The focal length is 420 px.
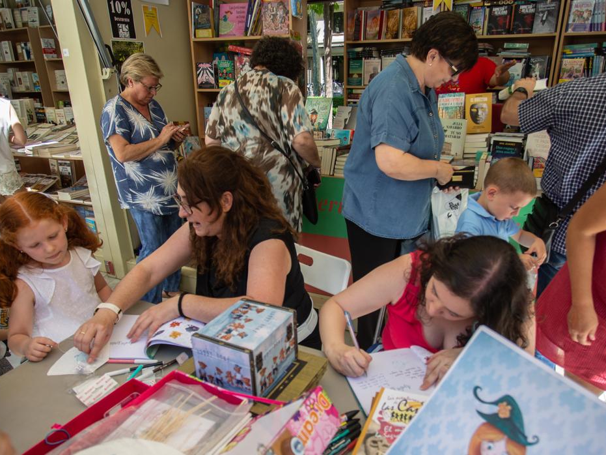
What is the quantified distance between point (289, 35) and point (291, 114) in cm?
112

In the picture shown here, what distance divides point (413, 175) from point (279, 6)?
76.0 inches

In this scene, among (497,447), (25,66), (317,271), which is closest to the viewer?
(497,447)

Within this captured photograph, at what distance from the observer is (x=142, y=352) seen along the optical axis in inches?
45.1

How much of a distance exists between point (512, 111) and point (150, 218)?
6.69 ft

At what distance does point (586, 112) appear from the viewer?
4.74ft

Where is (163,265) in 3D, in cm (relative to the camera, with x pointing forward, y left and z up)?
(153, 52, -14)

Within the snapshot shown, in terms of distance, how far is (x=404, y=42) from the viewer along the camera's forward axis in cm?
405

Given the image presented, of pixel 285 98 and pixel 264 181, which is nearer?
pixel 264 181

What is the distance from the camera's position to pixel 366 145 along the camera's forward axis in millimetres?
1870

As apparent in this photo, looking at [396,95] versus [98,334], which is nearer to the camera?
[98,334]

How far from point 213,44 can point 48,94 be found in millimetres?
3381

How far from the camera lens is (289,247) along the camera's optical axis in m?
1.46

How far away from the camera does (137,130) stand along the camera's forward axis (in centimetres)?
239

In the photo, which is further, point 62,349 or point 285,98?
point 285,98

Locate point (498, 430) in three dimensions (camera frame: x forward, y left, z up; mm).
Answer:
(600, -272, -282)

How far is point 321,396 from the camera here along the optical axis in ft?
2.37

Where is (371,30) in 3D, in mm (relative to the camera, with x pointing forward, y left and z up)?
(4050, -646, 1881)

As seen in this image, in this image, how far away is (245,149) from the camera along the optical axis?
7.39 feet

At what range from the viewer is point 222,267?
139 cm

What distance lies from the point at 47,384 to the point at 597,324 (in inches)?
61.4

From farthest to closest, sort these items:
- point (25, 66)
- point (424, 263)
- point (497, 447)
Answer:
point (25, 66) > point (424, 263) > point (497, 447)

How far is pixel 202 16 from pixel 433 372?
124 inches
